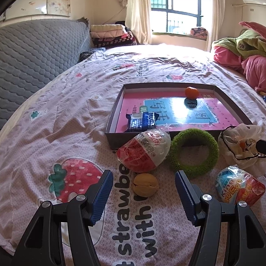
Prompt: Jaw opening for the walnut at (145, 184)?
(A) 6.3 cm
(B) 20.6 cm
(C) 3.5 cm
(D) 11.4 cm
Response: C

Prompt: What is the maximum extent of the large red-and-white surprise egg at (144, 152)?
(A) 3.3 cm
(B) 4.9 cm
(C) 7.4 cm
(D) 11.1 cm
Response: C

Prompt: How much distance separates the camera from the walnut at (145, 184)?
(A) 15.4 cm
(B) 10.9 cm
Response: A

